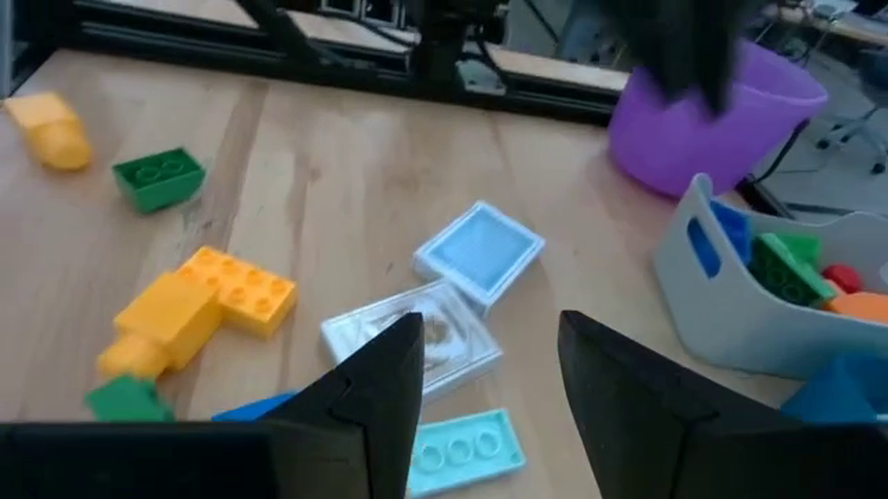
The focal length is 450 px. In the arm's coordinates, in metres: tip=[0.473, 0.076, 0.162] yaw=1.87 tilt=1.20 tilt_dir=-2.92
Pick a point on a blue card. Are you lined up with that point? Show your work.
Blue card: at (479, 252)
Where the gripper would land if it went straight down: below the picture
Gap right in the picture ≈ 0.038 m
Gap up in the picture ≈ 0.175 m
Picture right, in the arm's axes = (cos(yaw), sin(yaw)) = (cos(1.87), sin(1.87)) = (-0.295, 0.956)
Picture up, in the arm's axes = (-sin(yaw), cos(yaw)) = (-0.956, -0.295)
Move = gap right × picture right + gap up × picture up = 0.038 × (-0.295, 0.956) + 0.175 × (-0.956, -0.295) = (-0.179, -0.015) m
Target = tip + move = (0.473, 0.076) + (-0.179, -0.015) = (0.294, 0.061) m
Length of the move = √((-0.179)² + (-0.015)²) = 0.180 m
Lined up (within 0.02 m)? 0.180 ≥ 0.02, so no
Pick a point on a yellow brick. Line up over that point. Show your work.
Yellow brick: at (210, 305)
Where the gripper would land if it went straight down: below the picture
Gap right in the picture ≈ -0.117 m
Gap up in the picture ≈ 0.092 m
Picture right, in the arm's axes = (cos(yaw), sin(yaw)) = (cos(1.87), sin(1.87)) = (-0.295, 0.956)
Picture up, in the arm's axes = (-sin(yaw), cos(yaw)) = (-0.956, -0.295)
Move = gap right × picture right + gap up × picture up = -0.117 × (-0.295, 0.956) + 0.092 × (-0.956, -0.295) = (-0.053, -0.139) m
Target = tip + move = (0.473, 0.076) + (-0.053, -0.139) = (0.420, -0.063) m
Length of the move = √((-0.053)² + (-0.139)²) = 0.149 m
Lined up before the move (within 0.02 m)? 0.149 ≥ 0.02, so no
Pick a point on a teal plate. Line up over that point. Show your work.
Teal plate: at (468, 451)
Where the gripper would land if it went straight down: below the picture
Gap right in the picture ≈ 0.030 m
Gap up in the picture ≈ 0.036 m
Picture right, in the arm's axes = (cos(yaw), sin(yaw)) = (cos(1.87), sin(1.87)) = (-0.295, 0.956)
Picture up, in the arm's axes = (-sin(yaw), cos(yaw)) = (-0.956, -0.295)
Move = gap right × picture right + gap up × picture up = 0.030 × (-0.295, 0.956) + 0.036 × (-0.956, -0.295) = (-0.043, 0.018) m
Target = tip + move = (0.473, 0.076) + (-0.043, 0.018) = (0.430, 0.094) m
Length of the move = √((-0.043)² + 0.018²) = 0.047 m
Lined up before the move (within 0.02 m)? 0.047 ≥ 0.02, so no
